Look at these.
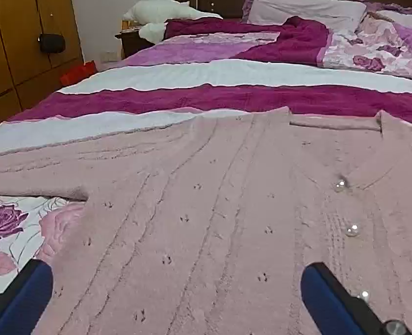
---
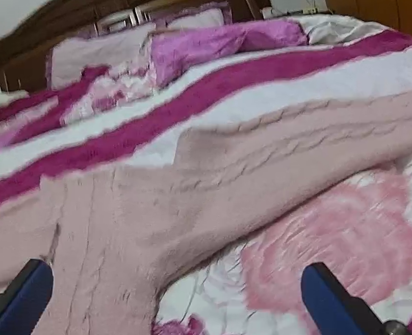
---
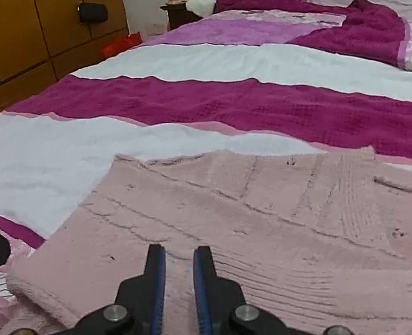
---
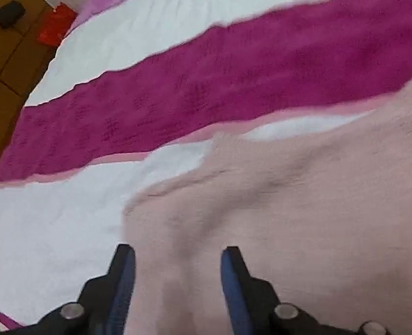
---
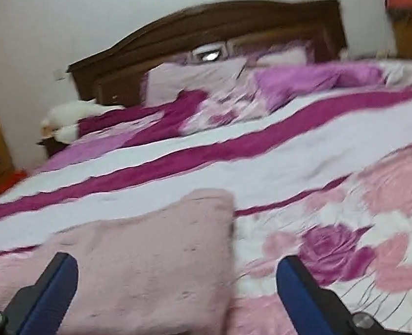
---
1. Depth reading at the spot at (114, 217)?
46.4cm.
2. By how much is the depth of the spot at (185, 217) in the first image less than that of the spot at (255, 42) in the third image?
47.1cm.
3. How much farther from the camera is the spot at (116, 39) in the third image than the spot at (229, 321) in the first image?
200.9cm.
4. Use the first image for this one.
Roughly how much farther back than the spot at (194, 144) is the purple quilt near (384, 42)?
43.2cm.
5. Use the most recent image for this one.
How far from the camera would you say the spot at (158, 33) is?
199.5cm.
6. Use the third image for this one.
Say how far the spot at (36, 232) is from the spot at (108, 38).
223.8cm.
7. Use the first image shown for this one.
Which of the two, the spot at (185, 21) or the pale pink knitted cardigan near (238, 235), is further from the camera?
The spot at (185, 21).
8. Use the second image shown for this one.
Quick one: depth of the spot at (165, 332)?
17.0cm.
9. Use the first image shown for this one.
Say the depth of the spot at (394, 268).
18.0cm.
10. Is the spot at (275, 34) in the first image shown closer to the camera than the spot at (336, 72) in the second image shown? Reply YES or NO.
NO.
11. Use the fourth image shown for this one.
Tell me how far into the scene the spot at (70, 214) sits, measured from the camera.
31.2cm.
